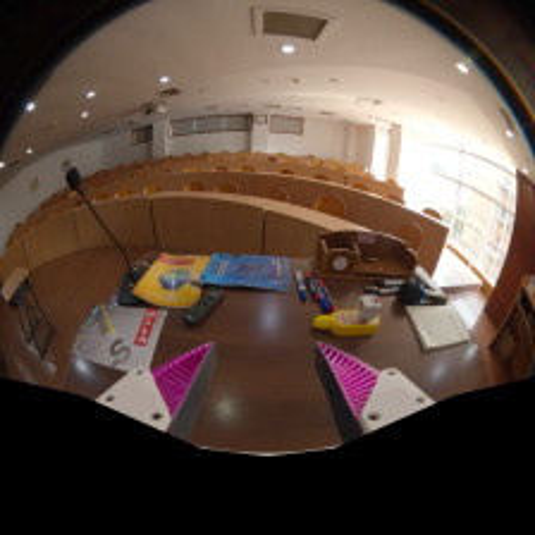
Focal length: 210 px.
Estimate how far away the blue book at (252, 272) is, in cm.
69.8
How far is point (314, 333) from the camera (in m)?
0.483
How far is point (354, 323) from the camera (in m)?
0.467
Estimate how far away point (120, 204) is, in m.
2.348
